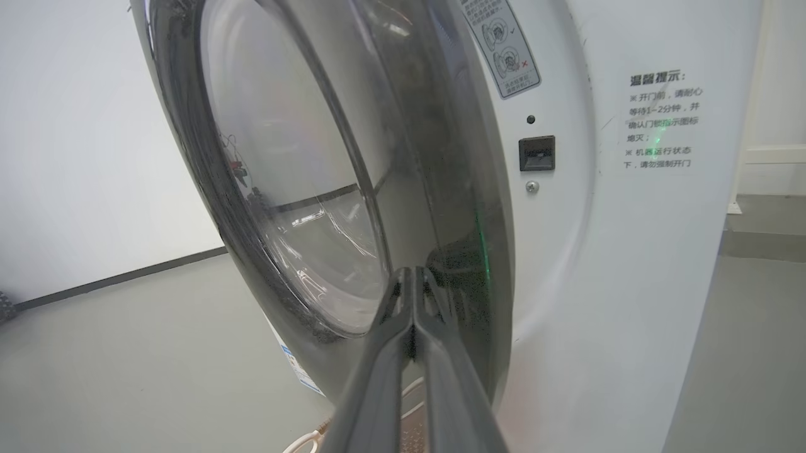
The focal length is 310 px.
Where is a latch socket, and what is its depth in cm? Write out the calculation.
Pixel: (537, 153)
Edges: (519, 154), (554, 153)
Size in the image = sqrt((554 - 519)^2 + (154 - 153)^2) = 35 px
Real size: about 2.2 cm
Distance = focal length * real size / size in the image = 310 * 2.2 / 35 = 19.5 cm
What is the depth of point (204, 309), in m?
1.15
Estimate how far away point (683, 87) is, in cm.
13.8
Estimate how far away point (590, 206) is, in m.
0.20
